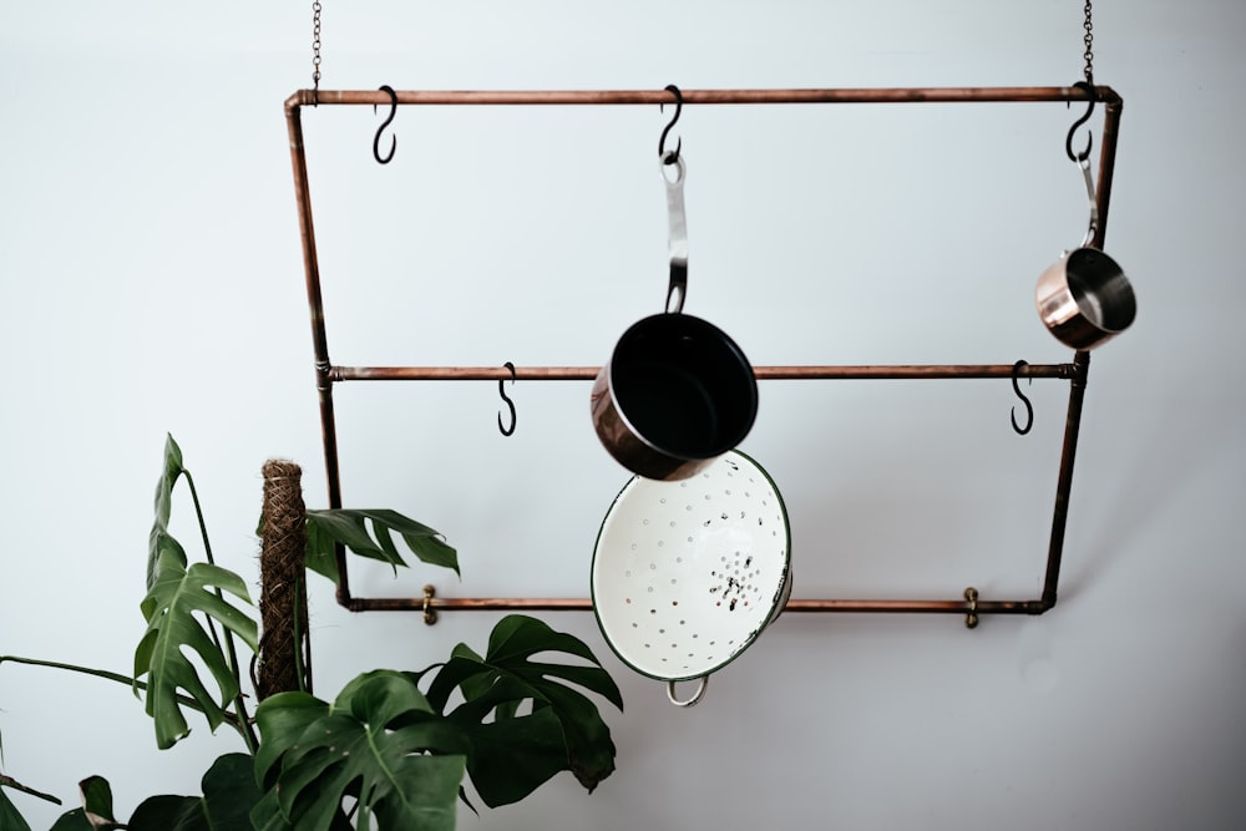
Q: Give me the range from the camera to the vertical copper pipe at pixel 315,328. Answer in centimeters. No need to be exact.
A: The depth is 185 cm.
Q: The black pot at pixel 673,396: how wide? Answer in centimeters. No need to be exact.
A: Roughly 16 cm.
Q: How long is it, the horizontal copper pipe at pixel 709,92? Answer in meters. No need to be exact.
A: Somewhere around 0.86 m.
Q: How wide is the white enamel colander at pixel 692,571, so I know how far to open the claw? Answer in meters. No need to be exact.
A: About 0.27 m across.
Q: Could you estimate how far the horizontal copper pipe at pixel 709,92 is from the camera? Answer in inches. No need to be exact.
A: Approximately 69 in.
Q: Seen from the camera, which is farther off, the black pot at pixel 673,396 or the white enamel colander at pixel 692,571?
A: The white enamel colander is the more distant one.
